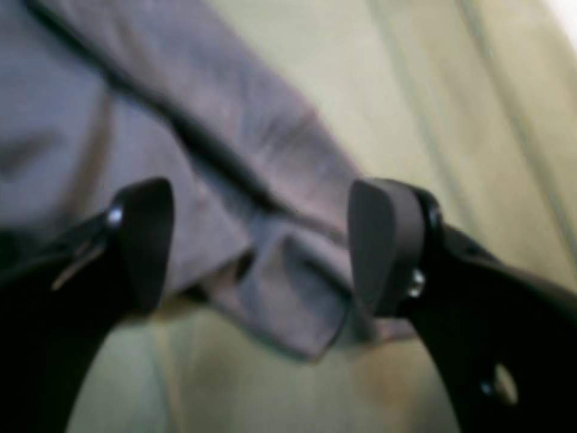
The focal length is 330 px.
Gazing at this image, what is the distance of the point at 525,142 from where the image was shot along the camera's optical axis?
28.4 cm

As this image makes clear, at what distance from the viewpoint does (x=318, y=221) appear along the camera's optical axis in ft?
0.578

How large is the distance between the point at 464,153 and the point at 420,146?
41mm

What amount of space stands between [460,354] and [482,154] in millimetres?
230

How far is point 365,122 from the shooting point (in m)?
0.224

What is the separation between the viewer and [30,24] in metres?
0.136

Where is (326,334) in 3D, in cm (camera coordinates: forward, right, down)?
(16.8, 1.9, 6.0)

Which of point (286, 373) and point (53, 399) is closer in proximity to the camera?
point (53, 399)

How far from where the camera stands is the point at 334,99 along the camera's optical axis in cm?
21.9

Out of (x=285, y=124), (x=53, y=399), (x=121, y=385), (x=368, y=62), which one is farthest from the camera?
(x=368, y=62)

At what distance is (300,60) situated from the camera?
21.8 centimetres

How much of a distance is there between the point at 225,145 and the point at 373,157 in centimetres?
10.5

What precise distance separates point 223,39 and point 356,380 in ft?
0.624

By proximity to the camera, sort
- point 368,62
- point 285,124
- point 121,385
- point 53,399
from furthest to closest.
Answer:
point 368,62
point 285,124
point 121,385
point 53,399

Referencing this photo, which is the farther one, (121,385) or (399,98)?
(399,98)

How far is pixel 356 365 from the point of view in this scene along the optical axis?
17.2 cm

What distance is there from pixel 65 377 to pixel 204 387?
0.093 m

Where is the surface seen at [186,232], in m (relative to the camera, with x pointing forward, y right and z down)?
(0.143, -0.046, 0.007)

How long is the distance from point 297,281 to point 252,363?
0.148 ft

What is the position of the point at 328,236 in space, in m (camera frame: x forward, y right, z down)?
(0.178, 0.021, 0.011)

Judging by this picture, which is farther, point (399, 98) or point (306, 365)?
point (399, 98)

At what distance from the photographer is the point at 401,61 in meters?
0.255

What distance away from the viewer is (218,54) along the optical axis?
16.6 centimetres
